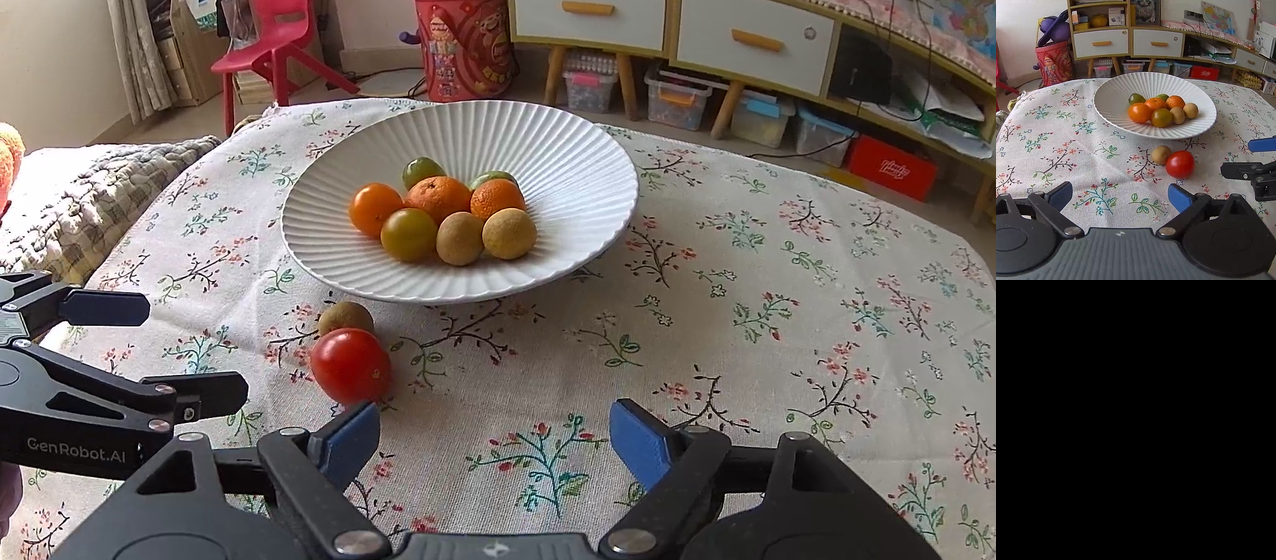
Checking the red bin at pixel (1054, 62) against the small brown fruit at pixel (1161, 154), the one with less depth is the small brown fruit.
From where the picture was taken, the surface at (1242, 61) is about 109.8 centimeters away.
The distance of the red bin at pixel (1054, 62) from the small brown fruit at pixel (1161, 154) is about 108.5 centimeters.
The camera is separated from the white ribbed plate at pixel (1112, 107) by 25.8 centimeters.
The range from the camera to the surface at (1242, 67) is 113.7 centimeters.
The distance from the camera to the floral tablecloth at pixel (1060, 151) is 21.5 centimeters.
The distance from the camera to the low drawer cabinet at pixel (1125, 43) is 93.8 centimeters.
